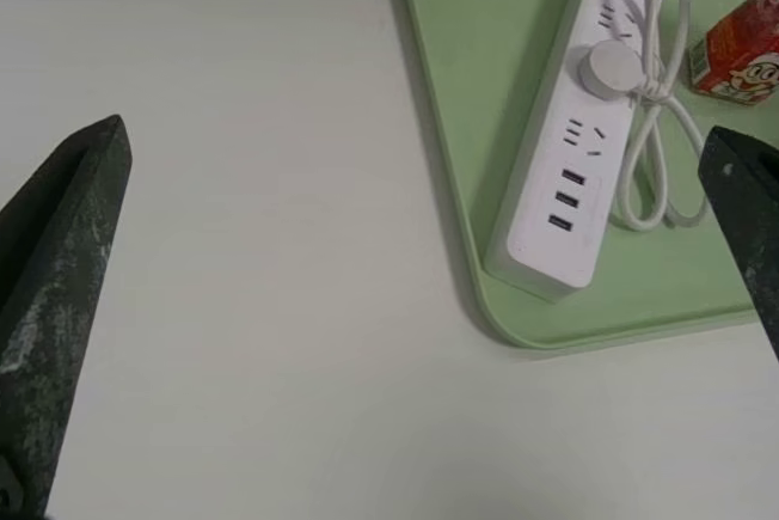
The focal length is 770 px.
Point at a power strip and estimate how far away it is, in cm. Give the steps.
Location: (559, 199)
Edges: (536, 101), (631, 129)
Apparent size = √((631 - 536)² + (129 - 101)²) = 99 px
Actual size ≈ 5.4 cm
Distance from the camera = focal length · actual size / apparent size = 770 · 5.4 / 99 = 42.0 cm
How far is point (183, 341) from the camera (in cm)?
36.1
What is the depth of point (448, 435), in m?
0.372
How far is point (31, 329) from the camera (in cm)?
8.4
